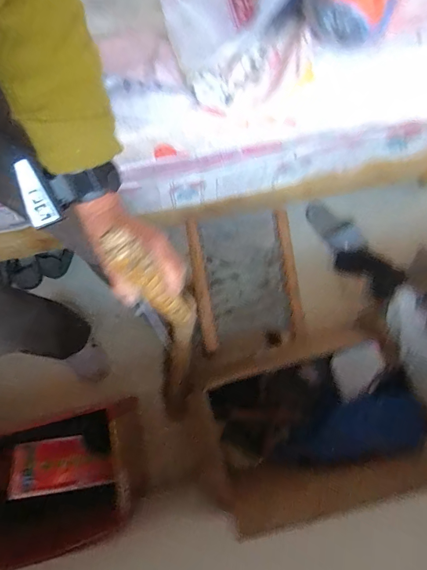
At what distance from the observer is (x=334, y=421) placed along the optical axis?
796mm

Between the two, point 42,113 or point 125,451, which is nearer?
point 42,113

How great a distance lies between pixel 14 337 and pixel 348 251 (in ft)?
3.209

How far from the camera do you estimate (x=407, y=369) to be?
0.721m

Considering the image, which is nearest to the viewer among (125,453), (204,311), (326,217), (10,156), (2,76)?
(2,76)

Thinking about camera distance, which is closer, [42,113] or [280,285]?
[42,113]

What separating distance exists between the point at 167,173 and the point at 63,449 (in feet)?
2.348

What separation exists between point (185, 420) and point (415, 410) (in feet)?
1.862

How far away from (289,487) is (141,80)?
815mm

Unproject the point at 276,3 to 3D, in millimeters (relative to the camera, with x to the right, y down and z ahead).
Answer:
(113, -505, 606)

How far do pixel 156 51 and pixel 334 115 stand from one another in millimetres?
363

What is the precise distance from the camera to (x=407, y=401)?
2.332 feet

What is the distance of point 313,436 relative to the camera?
80.7 centimetres

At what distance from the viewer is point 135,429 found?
1.087 metres

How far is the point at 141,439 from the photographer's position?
1.056 m

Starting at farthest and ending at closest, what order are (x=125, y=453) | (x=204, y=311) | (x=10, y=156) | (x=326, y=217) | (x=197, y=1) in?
(x=326, y=217) > (x=125, y=453) > (x=204, y=311) > (x=197, y=1) > (x=10, y=156)

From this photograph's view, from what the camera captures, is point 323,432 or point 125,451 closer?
point 323,432

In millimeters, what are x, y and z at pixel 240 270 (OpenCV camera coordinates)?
(64, -35, 804)

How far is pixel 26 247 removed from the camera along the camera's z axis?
0.948 m

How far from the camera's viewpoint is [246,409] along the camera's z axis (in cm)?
90.9

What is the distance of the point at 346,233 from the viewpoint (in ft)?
3.614

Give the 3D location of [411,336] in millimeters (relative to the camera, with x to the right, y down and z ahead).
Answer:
(426, 110, 724)

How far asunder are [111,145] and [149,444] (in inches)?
37.10
